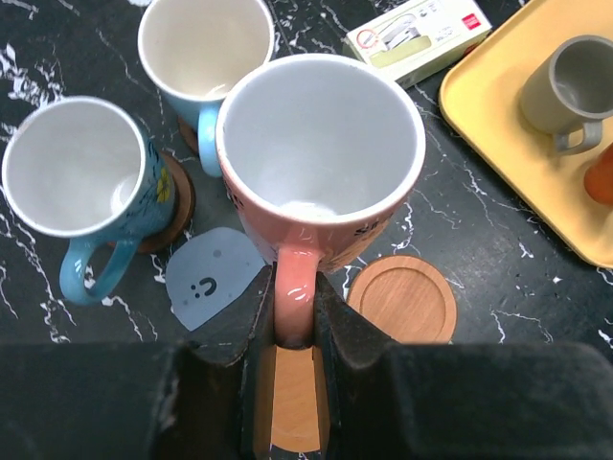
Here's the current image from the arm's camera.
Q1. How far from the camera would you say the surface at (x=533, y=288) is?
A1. 31.1 cm

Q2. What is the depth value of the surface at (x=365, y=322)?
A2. 9.3 cm

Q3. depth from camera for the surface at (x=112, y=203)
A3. 30.5 cm

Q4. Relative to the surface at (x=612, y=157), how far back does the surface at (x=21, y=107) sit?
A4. 5.0 cm

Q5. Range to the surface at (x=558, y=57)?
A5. 29.5 cm

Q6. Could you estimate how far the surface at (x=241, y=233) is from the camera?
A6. 31.5 cm

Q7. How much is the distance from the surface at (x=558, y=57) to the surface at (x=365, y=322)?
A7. 32.1 cm

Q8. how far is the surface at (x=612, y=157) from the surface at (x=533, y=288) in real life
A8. 11.6 cm

